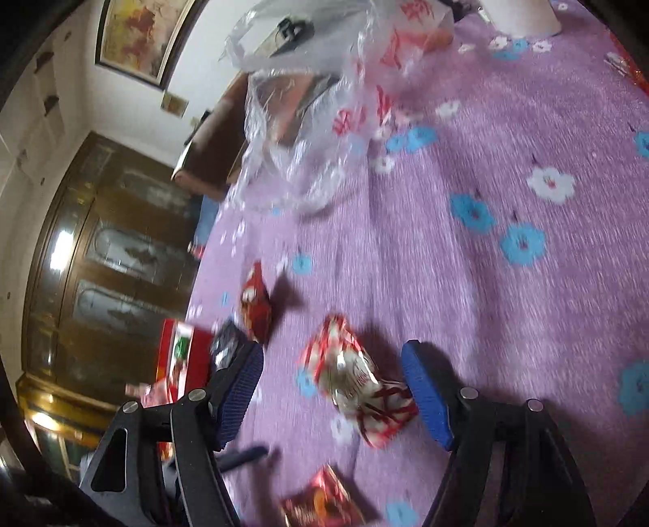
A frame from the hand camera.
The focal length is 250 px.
### Need depth of the spot at pixel (195, 271) from the camera. (in cm) No need to be exact.
about 294 centimetres

### Estimate the real-world distance between the spot at pixel (372, 418) and the spot at pixel (524, 171). (in cm) No need to be exact.
about 15 centimetres

### Calculate the distance from the spot at pixel (467, 181) to the spot at pixel (341, 438). (in cm) No need to be exact.
about 16 centimetres

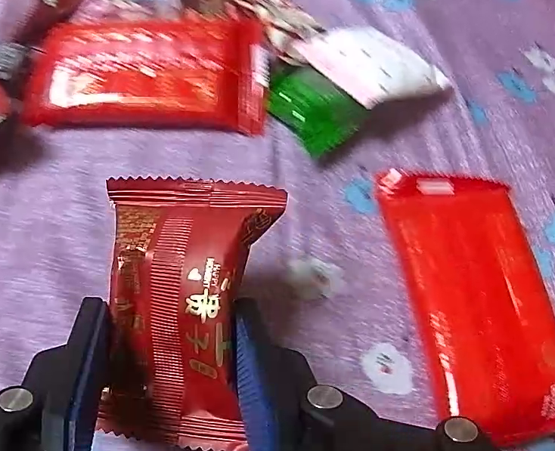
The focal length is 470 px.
### Need depth of the spot at pixel (246, 102) from the camera. (in cm) No need to be exact.
about 20 centimetres

### Estimate the real-world distance between the spot at pixel (190, 230) and the spot at pixel (396, 113). (in cm) No need to be exact.
about 14 centimetres

### Calculate the distance from the spot at pixel (230, 338) to the spot at pixel (444, 410). (in cm) No need to be exact.
about 8 centimetres

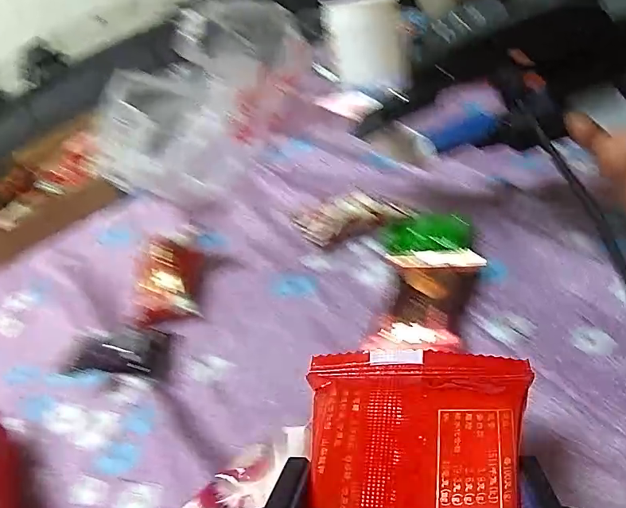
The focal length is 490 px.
### Need depth of the spot at pixel (290, 382) from the camera. (in cm) No need to be exact.
about 22 centimetres

### Estimate the real-world distance between the spot at pixel (573, 40) and the spot at pixel (290, 382). (in cm) No need to be exact.
about 19 centimetres

### Calculate the distance from the spot at pixel (597, 119) to the spot at pixel (149, 315). (in cm) No need to be exact.
about 26 centimetres

